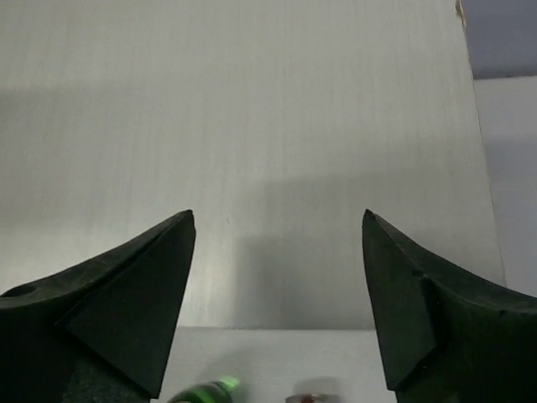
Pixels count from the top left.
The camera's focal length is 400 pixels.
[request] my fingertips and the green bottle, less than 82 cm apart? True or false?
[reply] true
